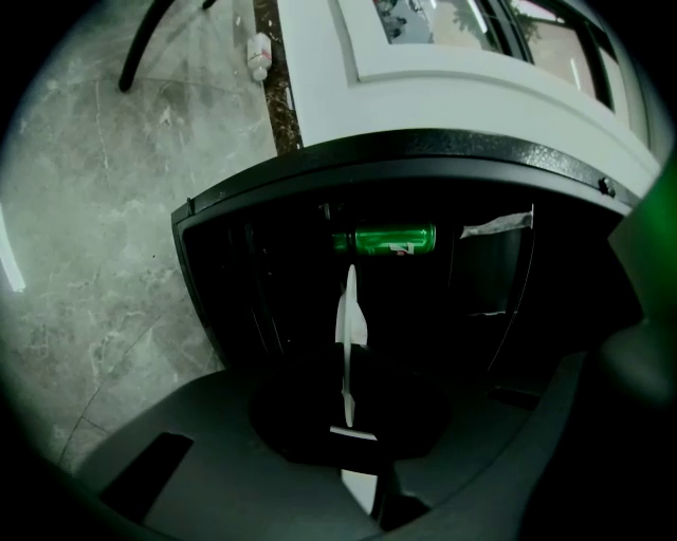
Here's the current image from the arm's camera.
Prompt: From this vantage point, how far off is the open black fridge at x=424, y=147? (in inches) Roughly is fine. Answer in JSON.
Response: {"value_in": 3}

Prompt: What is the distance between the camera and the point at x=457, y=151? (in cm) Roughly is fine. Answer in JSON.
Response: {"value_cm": 7}

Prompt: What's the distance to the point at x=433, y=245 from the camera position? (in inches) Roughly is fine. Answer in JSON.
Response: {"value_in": 8}

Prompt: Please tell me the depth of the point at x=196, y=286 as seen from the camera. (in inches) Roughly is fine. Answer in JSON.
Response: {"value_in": 7}

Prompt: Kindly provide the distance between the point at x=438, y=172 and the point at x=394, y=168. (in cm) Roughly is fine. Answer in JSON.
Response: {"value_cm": 3}

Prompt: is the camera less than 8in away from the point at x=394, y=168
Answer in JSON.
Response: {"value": true}

